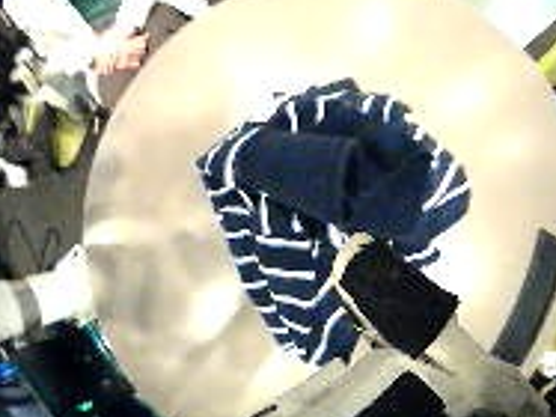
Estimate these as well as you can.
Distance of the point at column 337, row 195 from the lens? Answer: around 11cm
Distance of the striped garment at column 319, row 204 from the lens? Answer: around 12cm
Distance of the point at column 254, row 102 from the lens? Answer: around 25cm
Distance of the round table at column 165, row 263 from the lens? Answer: around 27cm
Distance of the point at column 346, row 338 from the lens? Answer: around 21cm
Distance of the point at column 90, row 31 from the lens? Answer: around 40cm
